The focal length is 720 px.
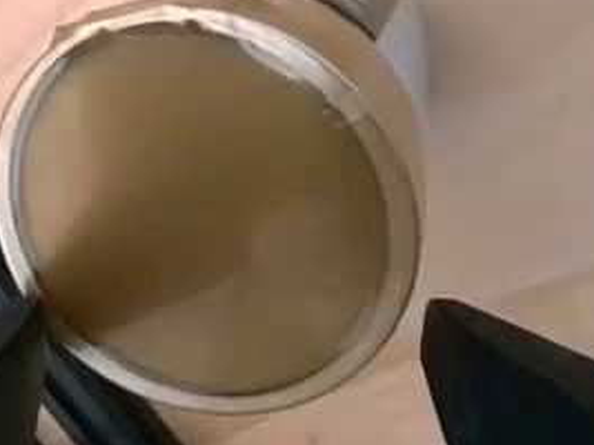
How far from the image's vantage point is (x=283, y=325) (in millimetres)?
96

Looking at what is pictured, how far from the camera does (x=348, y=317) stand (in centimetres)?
9.5

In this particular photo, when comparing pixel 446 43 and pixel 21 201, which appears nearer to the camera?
pixel 21 201

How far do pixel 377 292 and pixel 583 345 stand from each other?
0.143 meters

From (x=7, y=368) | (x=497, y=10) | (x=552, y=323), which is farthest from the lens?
(x=552, y=323)

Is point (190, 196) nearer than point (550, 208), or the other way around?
point (190, 196)

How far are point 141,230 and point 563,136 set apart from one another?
13.4 centimetres

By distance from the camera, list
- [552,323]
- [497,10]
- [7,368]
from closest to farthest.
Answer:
1. [7,368]
2. [497,10]
3. [552,323]

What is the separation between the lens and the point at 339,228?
0.298 feet

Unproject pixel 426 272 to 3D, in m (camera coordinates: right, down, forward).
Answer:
(0.035, 0.014, 0.214)

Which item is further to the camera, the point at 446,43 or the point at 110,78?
the point at 446,43

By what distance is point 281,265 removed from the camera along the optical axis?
0.093 meters

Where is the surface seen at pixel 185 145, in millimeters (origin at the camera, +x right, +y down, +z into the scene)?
(-14, -10, 89)

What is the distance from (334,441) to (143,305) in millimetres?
161

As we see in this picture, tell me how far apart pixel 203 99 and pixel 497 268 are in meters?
0.142

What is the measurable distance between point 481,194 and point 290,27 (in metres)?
0.127

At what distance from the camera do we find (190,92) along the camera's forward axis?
87mm

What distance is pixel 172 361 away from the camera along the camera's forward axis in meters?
0.101

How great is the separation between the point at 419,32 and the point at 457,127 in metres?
0.029

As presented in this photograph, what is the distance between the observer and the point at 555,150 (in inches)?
7.70

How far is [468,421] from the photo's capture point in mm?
98

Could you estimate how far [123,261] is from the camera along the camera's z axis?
0.315 ft

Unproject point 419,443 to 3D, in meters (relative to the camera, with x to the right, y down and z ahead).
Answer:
(0.037, 0.070, 0.238)
